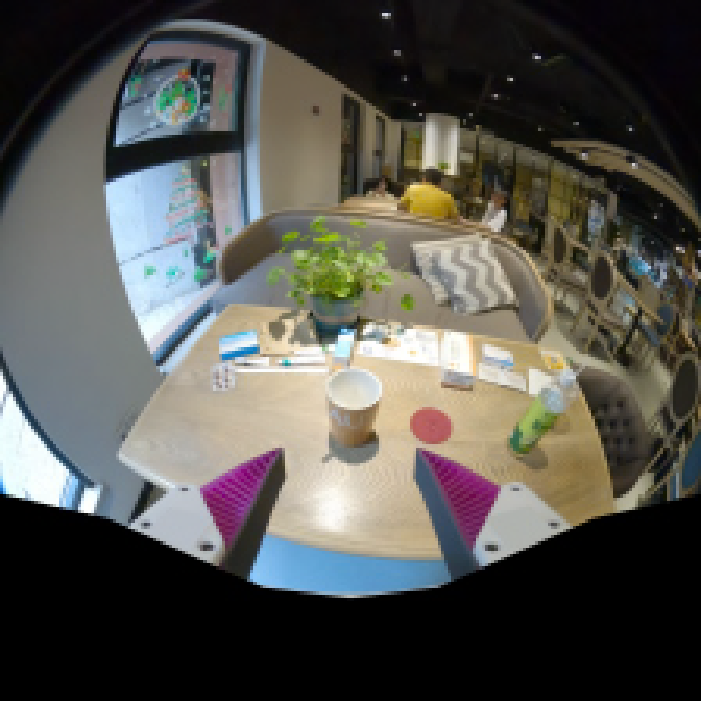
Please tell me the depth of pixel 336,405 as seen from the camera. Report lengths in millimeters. 405
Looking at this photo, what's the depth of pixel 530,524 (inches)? 2.5
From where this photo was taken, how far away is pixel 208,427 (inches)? 19.4
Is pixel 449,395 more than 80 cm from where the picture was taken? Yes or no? no
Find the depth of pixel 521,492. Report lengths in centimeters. 8.4
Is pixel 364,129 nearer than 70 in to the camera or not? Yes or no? no
